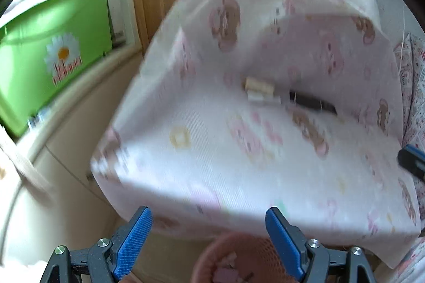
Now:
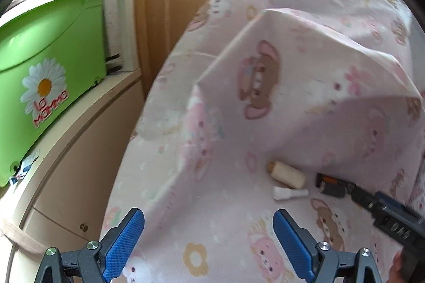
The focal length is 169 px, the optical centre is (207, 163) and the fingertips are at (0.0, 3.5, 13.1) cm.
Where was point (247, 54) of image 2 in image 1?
[215, 5]
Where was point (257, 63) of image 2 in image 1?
[223, 11]
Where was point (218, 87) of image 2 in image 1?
[196, 28]
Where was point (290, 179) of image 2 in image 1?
[260, 86]
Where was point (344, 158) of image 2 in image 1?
[308, 72]
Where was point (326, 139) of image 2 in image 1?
[286, 56]
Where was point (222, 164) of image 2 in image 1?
[203, 79]
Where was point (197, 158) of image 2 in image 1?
[181, 65]
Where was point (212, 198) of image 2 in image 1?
[196, 99]
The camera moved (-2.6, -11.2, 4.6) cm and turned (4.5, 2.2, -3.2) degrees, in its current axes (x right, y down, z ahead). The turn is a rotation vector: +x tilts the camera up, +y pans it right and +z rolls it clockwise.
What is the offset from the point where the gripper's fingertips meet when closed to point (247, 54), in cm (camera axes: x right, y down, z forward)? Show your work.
Match in image 1: (215, 5)
Lens distortion: large, but it has little effect on this depth
Without the rotation = (215, 5) rotated by (-4.5, -2.2, 3.2) degrees = (216, 29)
Disparity in x = 216 − 247 = -31 px
Pixels from centre = 216 − 207 = 9 px
Depth = (focal length × move right − pixels from centre × move ahead) / disparity = (169 × (-2.6) − 9 × 4.6) / (-31) = (-439.4 − 41.4) / (-31) = -480.8 / (-31) = 15.5 cm
Right of the camera ≈ 4.4 cm
Down from the camera ≈ -12.0 cm
Offset = (right, down, depth) − fingertips = (4.4, -12.0, 15.5) − (0.0, 3.5, 13.1) = (4.4, -15.5, 2.4) cm
Between the fingers? no
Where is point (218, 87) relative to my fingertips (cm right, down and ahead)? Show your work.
Match in image 1: (196, 28)
Lens distortion: too large to triangulate
Depth ≈ 16.9 cm
Right of the camera ≈ 1.1 cm
Down from the camera ≈ -8.2 cm
Offset = (right, down, depth) − fingertips = (1.1, -8.2, 16.9) − (0.0, 3.5, 13.1) = (1.1, -11.7, 3.8) cm
Between the fingers? no
